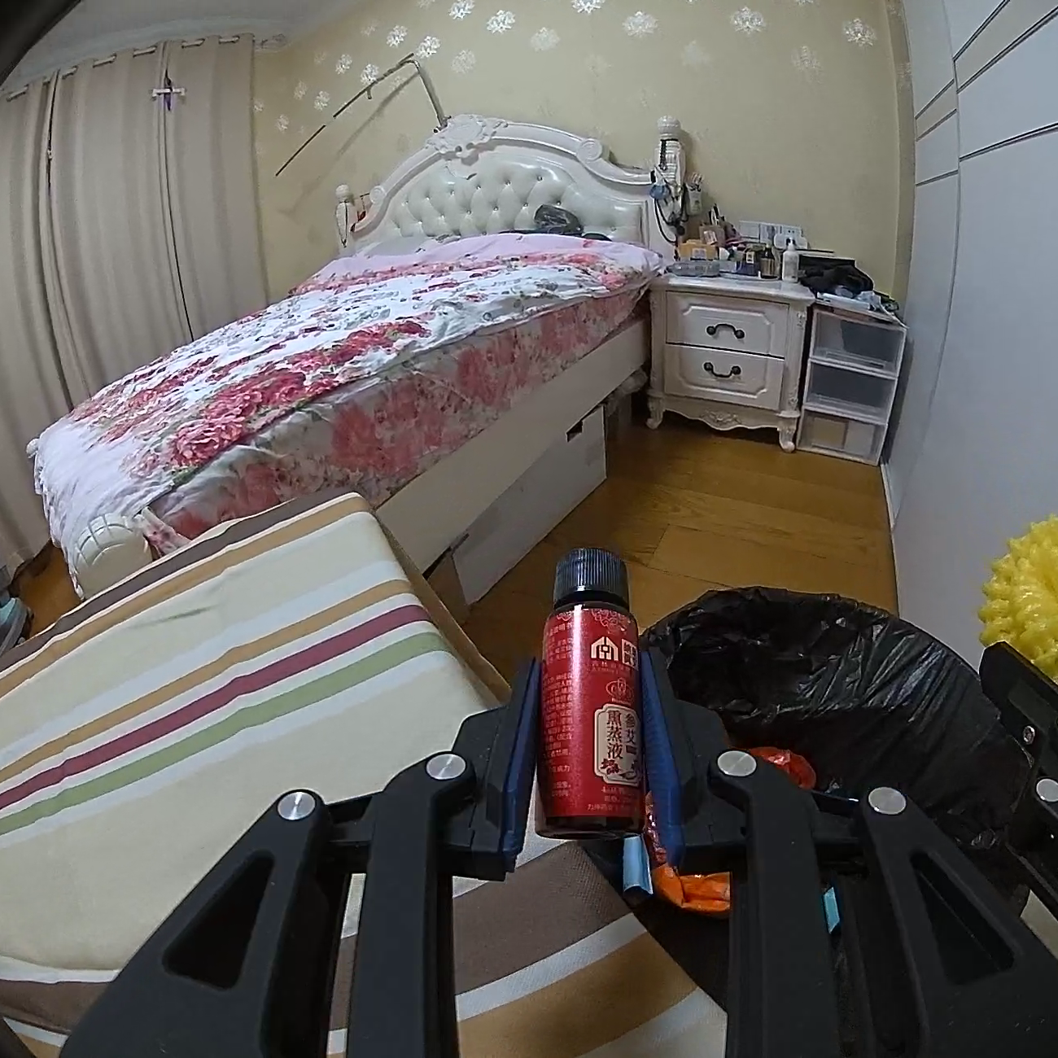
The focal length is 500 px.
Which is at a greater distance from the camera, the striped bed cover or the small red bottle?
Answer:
The striped bed cover
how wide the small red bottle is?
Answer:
Around 2.1 cm
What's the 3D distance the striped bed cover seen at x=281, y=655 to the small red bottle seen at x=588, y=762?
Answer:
Around 17.2 cm
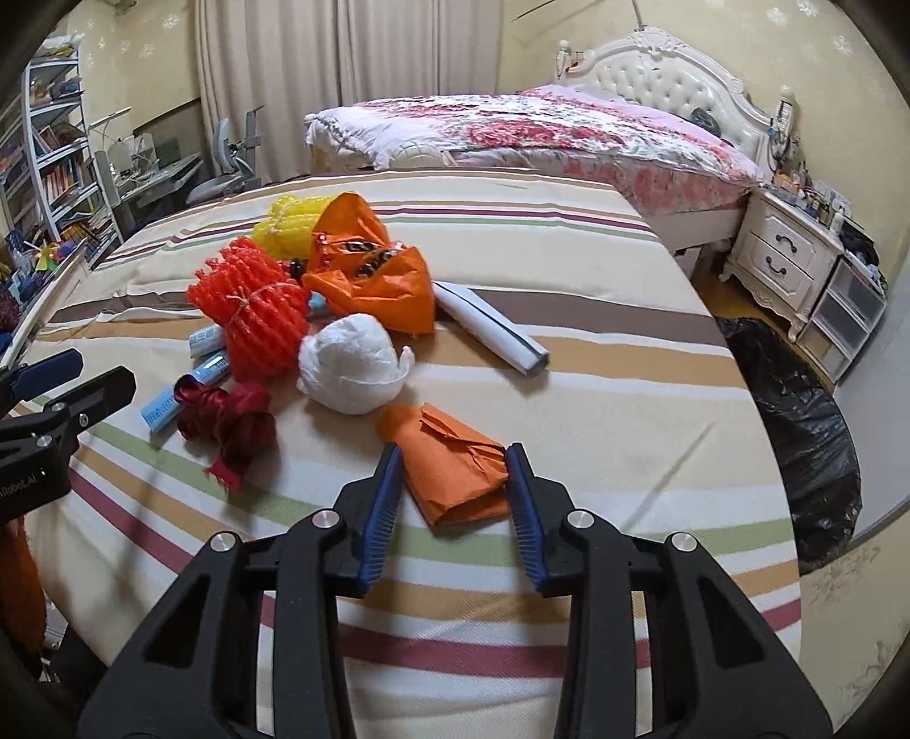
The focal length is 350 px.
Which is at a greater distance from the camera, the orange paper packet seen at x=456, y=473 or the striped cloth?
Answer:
The striped cloth
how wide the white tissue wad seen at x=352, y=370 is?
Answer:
Around 4.0 cm
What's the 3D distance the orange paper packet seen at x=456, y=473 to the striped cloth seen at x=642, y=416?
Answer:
Around 8.8 cm
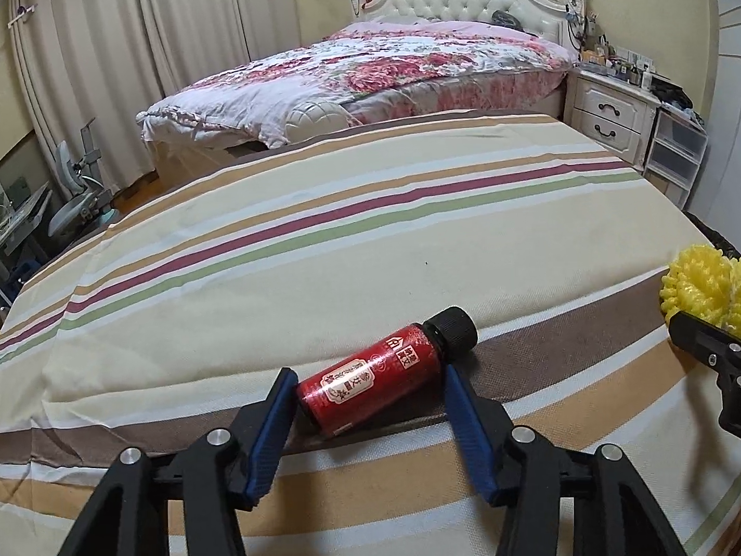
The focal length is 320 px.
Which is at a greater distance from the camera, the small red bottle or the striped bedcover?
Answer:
The striped bedcover
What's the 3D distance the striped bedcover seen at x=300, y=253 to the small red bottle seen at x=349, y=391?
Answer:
Around 10.4 cm
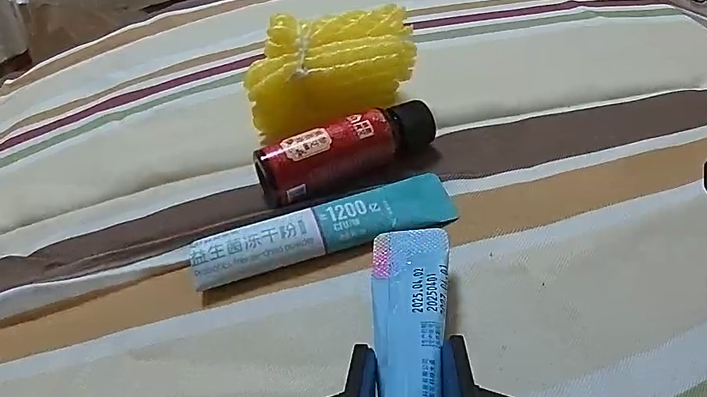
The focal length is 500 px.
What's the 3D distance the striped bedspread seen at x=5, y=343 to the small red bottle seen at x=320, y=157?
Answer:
Around 14.6 cm
